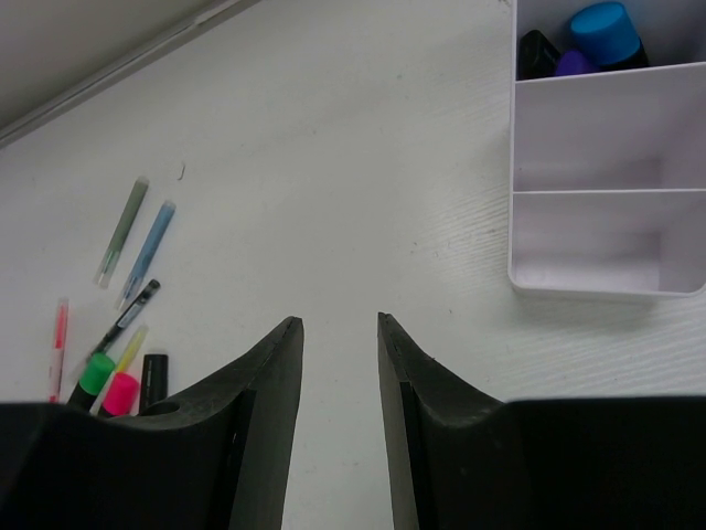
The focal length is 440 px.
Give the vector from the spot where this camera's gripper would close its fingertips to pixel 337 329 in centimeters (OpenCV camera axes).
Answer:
(-0.9, 3.0, 20.3)

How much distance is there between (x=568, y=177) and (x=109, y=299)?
17.16 inches

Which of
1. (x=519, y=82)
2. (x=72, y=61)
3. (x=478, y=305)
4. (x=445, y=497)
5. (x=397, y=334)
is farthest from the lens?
(x=72, y=61)

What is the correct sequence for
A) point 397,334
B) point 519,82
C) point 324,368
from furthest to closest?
point 324,368, point 519,82, point 397,334

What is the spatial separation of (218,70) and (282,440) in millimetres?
427

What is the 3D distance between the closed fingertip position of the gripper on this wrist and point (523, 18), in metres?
0.19

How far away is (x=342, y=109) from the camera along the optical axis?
0.38 meters

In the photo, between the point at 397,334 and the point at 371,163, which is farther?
the point at 371,163

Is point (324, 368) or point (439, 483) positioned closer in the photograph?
point (439, 483)

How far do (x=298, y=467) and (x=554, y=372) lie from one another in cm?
20.8

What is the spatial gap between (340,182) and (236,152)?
4.54 inches

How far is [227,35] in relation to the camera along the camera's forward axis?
0.44m

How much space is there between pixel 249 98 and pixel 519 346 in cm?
32.7

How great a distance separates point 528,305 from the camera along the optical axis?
30.5cm

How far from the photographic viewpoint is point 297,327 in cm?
13.6

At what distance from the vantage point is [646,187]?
0.934 ft

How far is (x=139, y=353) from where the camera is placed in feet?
1.38

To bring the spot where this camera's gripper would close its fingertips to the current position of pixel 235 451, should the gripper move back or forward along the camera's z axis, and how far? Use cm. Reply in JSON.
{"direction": "back", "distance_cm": 8.2}

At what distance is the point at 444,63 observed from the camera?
0.35m

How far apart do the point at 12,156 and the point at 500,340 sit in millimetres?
609

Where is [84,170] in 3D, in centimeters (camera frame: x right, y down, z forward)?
(-30.5, -11.0, 48.7)

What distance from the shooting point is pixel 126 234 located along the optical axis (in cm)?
44.5

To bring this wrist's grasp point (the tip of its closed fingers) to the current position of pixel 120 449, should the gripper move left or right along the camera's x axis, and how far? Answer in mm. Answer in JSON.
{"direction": "left", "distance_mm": 17}

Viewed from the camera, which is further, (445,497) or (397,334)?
(397,334)

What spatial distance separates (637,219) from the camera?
0.809 feet

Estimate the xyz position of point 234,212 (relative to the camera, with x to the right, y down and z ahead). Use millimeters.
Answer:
(-112, -52, 404)

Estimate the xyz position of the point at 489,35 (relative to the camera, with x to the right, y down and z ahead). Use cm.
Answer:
(10.6, -18.4, 34.3)
